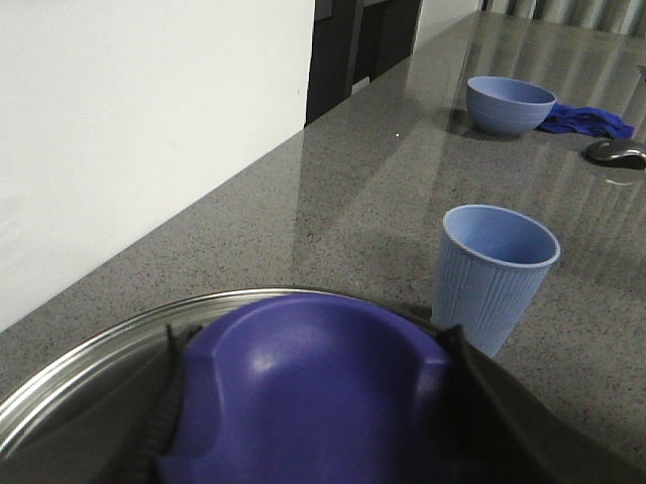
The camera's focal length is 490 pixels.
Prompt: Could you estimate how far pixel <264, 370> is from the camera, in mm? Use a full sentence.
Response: The distance between the lens and pixel <264, 370> is 97 millimetres.

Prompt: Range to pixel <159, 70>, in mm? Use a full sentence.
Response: Along the camera's viewing axis, pixel <159, 70> is 441 millimetres out.

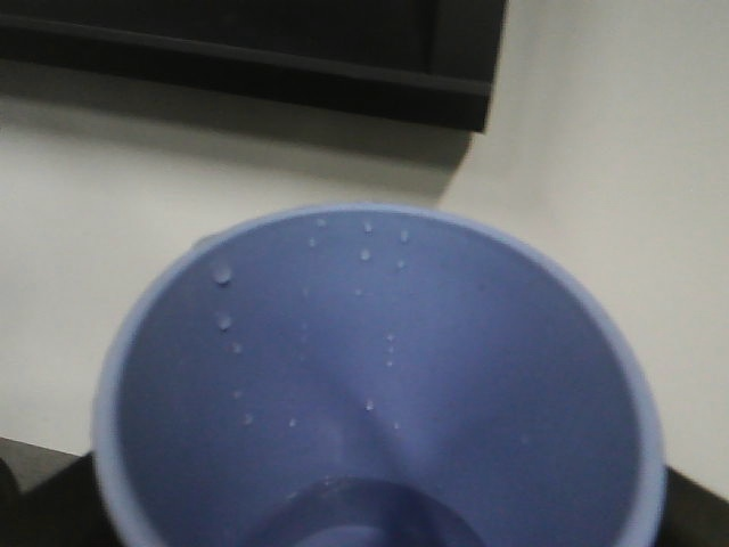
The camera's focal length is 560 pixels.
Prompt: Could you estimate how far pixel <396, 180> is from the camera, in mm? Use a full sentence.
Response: The distance between the lens and pixel <396, 180> is 386 millimetres.

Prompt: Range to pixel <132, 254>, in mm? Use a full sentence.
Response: Along the camera's viewing axis, pixel <132, 254> is 427 millimetres out.

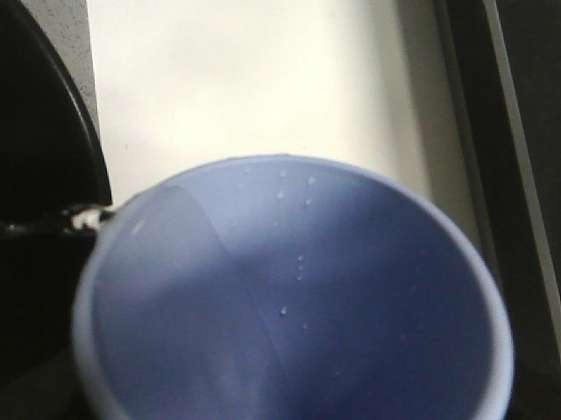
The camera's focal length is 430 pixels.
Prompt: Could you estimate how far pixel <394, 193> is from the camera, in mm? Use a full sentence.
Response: The distance between the lens and pixel <394, 193> is 106 millimetres.

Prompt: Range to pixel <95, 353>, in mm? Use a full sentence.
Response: Along the camera's viewing axis, pixel <95, 353> is 75 millimetres out.

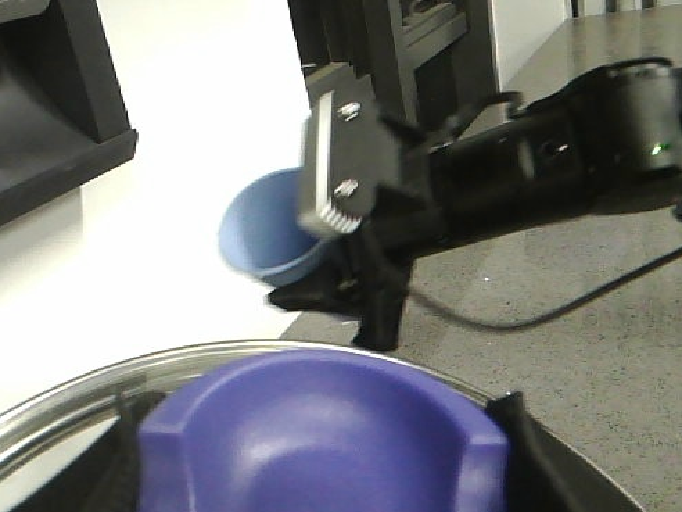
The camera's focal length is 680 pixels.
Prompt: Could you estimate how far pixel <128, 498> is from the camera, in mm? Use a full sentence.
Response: The distance between the lens and pixel <128, 498> is 81 millimetres.

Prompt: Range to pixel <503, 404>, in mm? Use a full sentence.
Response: Along the camera's viewing axis, pixel <503, 404> is 101 millimetres out.

